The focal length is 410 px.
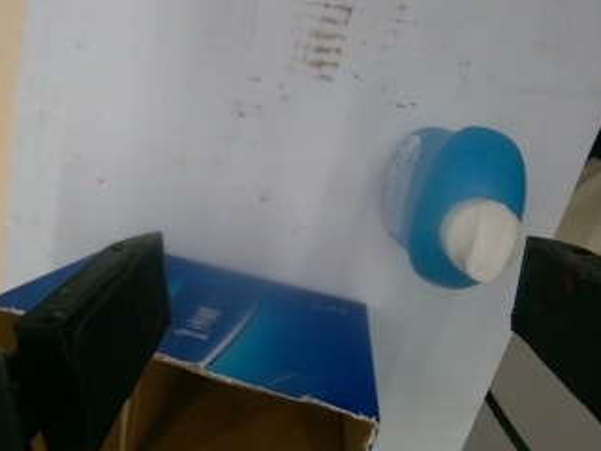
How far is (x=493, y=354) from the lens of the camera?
1.296 ft

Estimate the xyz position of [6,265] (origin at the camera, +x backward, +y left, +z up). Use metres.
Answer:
(-0.413, 0.301, -0.041)

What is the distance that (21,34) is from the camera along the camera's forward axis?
361mm

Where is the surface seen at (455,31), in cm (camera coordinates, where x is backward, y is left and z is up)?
(-33.6, -12.8, 16.1)

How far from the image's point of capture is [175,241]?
1.277 ft

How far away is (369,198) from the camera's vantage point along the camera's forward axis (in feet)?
1.208

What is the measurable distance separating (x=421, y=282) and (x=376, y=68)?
19.7cm

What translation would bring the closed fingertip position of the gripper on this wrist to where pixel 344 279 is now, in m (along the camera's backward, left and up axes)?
(-0.272, -0.032, -0.043)

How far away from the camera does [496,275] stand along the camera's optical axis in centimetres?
17.1

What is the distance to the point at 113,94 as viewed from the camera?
366 millimetres

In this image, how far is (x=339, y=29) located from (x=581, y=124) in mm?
222

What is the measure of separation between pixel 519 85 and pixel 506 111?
23 millimetres

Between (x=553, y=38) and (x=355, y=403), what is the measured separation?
0.326 metres

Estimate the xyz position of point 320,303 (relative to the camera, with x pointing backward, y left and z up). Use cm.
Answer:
(-36.6, -1.8, -7.0)

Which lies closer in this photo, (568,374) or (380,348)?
(568,374)

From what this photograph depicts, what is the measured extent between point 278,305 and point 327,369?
8.8 centimetres

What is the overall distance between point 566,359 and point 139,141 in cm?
36.8

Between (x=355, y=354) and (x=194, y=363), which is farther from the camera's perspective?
(x=355, y=354)

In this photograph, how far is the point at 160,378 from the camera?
32.6cm

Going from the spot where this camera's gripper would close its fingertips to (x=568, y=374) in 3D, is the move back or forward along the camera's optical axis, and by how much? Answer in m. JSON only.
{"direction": "back", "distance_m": 0.032}

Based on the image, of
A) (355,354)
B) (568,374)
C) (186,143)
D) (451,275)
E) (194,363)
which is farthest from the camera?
(186,143)

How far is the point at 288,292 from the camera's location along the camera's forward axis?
14.75 inches

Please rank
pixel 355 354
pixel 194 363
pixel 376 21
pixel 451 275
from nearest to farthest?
pixel 451 275, pixel 194 363, pixel 355 354, pixel 376 21

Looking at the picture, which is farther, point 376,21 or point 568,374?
point 376,21

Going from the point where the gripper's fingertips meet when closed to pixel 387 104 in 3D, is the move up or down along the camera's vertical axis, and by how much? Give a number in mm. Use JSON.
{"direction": "up", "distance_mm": 112}

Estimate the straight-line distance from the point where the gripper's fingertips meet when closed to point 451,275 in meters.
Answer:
0.105

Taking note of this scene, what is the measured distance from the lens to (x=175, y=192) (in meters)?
0.379
